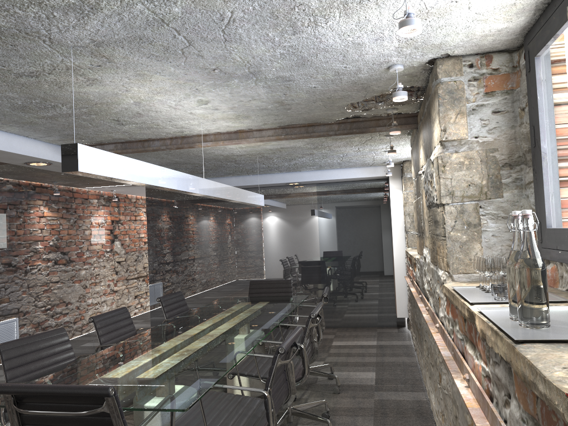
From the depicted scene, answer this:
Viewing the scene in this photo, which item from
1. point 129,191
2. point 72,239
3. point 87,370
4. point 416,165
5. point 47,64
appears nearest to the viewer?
point 47,64

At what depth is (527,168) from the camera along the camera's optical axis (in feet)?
7.35

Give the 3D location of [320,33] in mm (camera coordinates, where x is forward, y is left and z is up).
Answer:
(2010, -148, 733)

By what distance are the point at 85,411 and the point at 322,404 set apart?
209 centimetres

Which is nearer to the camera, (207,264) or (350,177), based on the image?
(350,177)

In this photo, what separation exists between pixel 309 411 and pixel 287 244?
3.46 meters

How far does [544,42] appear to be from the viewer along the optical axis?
1.90 m

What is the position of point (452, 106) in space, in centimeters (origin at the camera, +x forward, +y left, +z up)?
(233, -80, 50)

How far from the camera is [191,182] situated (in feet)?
10.2

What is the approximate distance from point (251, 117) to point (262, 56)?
3.85 ft

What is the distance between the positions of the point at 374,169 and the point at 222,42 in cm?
454

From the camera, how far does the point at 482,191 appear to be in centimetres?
232

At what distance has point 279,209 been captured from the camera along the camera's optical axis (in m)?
7.02

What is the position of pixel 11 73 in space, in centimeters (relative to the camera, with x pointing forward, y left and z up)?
(230, 127, 65)

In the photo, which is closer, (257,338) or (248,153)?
(257,338)

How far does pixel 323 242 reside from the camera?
686 centimetres

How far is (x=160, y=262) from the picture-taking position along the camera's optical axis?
7.34 m

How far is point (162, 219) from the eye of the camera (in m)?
7.36

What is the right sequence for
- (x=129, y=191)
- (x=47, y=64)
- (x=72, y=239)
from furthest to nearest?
1. (x=129, y=191)
2. (x=72, y=239)
3. (x=47, y=64)

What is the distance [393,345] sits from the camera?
18.4ft

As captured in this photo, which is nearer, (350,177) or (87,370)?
(87,370)

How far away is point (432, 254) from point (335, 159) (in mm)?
2799

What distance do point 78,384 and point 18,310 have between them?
2979 mm
